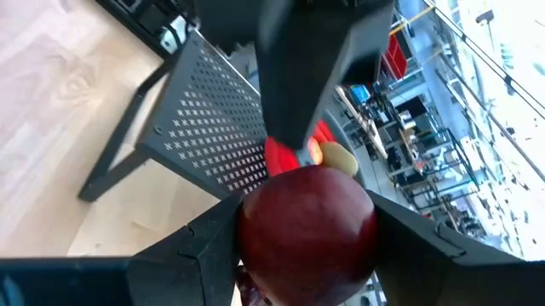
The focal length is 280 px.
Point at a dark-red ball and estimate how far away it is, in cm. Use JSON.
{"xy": [307, 221], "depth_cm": 7.5}
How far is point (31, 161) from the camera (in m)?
0.27
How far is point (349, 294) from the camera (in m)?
0.08
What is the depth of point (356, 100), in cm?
270.3
